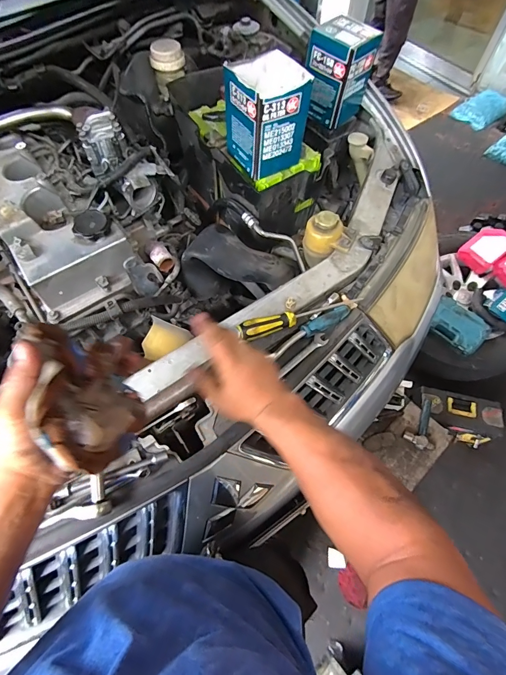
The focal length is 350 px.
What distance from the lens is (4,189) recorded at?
2.065ft

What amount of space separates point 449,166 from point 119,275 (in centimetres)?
246.0

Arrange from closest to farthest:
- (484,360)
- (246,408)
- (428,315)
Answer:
(246,408) → (428,315) → (484,360)

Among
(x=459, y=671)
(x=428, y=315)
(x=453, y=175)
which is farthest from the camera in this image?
(x=453, y=175)

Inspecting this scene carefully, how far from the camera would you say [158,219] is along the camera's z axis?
886mm

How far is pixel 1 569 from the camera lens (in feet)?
0.964

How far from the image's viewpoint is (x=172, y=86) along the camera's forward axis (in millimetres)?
752

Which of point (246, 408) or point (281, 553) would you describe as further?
point (281, 553)

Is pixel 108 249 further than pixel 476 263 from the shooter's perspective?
No

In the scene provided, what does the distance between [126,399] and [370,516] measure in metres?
0.277

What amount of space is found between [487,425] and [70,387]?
1.661m

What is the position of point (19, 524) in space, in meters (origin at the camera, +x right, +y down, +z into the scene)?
(-0.204, 0.163, 0.303)

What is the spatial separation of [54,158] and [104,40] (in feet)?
0.968

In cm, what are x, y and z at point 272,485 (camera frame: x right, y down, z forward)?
(3.6, 27.6, 64.9)

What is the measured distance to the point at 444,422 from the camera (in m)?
1.512

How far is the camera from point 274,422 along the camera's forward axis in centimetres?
41.3

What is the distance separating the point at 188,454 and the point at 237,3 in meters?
1.146

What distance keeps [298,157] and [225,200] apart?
7.19 inches

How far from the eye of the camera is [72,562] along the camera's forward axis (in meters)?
0.502

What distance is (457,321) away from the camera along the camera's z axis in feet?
5.015

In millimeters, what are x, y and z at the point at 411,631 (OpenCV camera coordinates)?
(106, 196, 232)

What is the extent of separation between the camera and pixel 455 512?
1.469 meters
